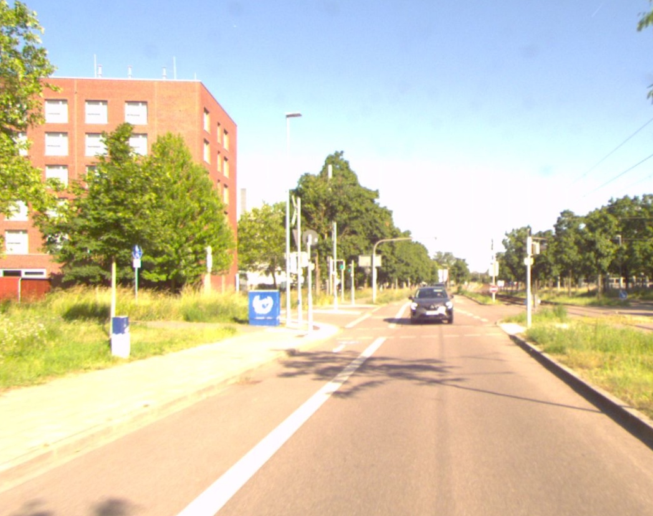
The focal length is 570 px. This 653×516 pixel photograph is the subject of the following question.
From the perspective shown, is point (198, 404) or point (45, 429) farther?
point (198, 404)

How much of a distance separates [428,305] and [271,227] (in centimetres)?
5703

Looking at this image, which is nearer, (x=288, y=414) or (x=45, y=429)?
(x=45, y=429)

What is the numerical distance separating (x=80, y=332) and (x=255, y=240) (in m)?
61.4

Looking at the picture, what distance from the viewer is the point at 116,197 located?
15676mm

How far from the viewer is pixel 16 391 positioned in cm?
958

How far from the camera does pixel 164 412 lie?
812cm

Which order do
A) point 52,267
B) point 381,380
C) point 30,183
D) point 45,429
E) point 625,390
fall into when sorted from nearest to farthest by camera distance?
1. point 625,390
2. point 45,429
3. point 381,380
4. point 30,183
5. point 52,267

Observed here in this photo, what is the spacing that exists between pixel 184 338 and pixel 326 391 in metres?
9.06

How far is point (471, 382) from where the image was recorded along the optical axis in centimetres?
897

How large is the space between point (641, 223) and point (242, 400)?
72.2 metres

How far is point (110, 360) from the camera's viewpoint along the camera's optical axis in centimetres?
1235

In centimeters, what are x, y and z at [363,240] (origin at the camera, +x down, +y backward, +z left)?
(-143, -5111, -369)

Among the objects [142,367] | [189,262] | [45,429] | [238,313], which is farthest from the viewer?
[189,262]

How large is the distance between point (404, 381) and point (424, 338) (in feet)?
26.7

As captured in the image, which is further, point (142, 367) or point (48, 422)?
point (142, 367)

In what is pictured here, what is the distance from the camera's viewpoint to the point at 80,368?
11442 mm

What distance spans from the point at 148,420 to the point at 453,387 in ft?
14.4

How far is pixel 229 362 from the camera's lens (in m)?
13.0

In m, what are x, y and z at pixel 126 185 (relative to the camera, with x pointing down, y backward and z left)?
(-1.81, -15.89, 4.96)

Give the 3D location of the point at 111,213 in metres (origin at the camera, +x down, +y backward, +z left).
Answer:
(-1.10, -16.09, 5.38)

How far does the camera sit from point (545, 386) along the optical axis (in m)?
8.12

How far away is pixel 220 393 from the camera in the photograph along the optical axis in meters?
9.95
